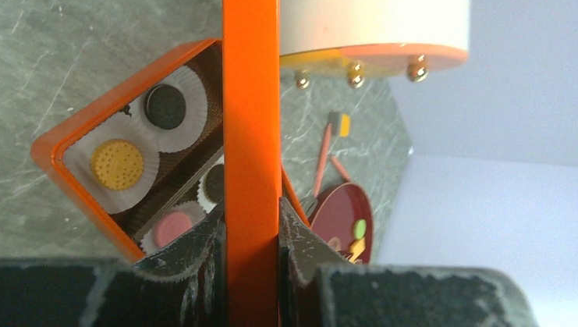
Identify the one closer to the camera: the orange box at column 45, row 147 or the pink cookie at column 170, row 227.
The orange box.
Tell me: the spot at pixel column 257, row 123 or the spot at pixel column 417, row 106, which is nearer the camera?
The spot at pixel column 257, row 123.
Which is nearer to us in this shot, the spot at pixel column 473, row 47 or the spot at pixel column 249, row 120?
The spot at pixel column 249, row 120.
